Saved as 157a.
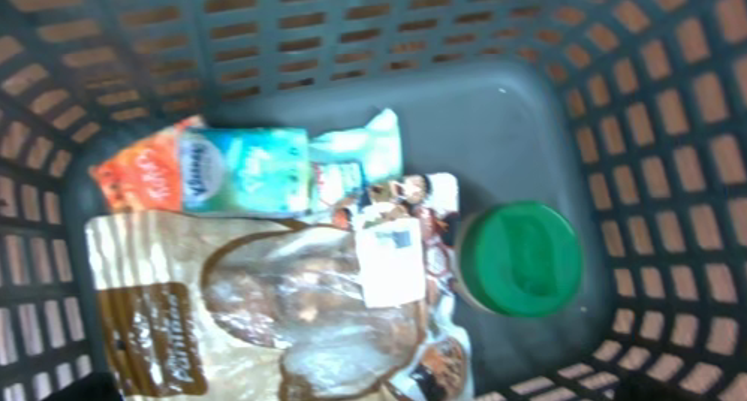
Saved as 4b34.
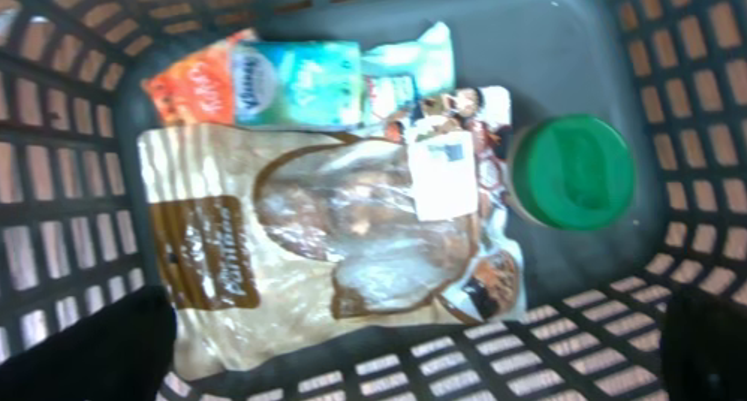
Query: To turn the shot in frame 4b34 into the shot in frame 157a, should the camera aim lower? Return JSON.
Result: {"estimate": "no"}
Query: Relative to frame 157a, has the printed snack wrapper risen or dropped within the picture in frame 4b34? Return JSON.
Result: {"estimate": "risen"}
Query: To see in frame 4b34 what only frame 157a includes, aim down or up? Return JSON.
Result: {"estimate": "up"}
